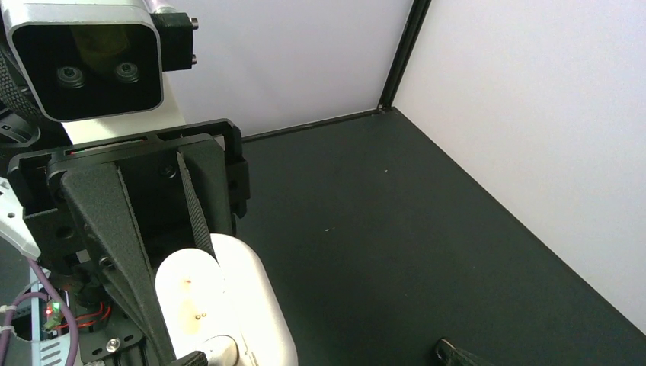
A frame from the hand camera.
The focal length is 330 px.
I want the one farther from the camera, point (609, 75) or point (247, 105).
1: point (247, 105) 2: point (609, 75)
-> 1
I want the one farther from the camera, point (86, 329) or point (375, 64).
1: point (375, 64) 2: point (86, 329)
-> 1
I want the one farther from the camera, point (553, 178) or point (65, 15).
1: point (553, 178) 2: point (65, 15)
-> 1
